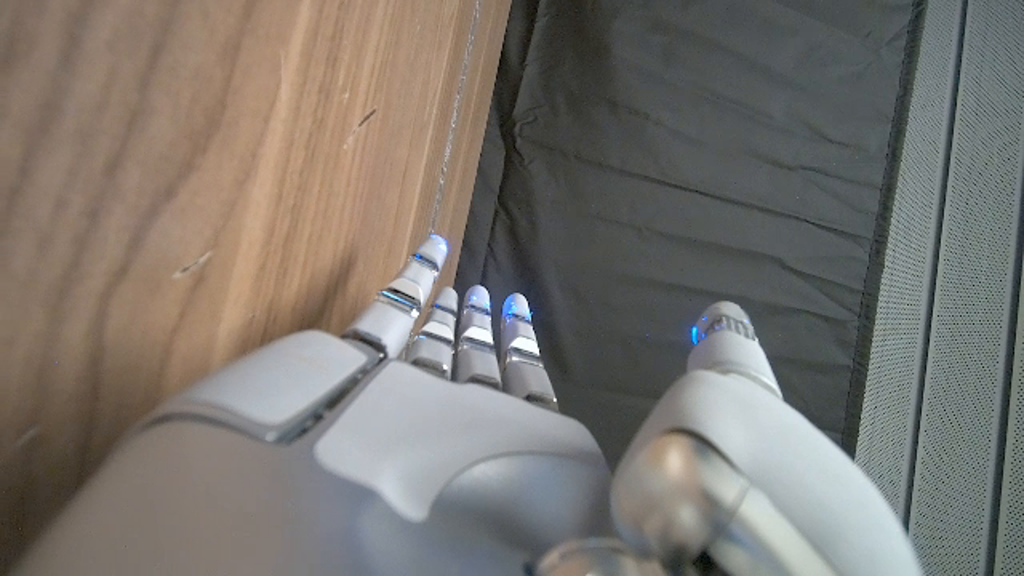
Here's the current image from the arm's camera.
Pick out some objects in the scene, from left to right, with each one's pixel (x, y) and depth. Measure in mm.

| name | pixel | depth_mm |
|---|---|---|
| dark grey fabric sheet | [645, 165] | 673 |
| grey perforated panel | [893, 380] | 1188 |

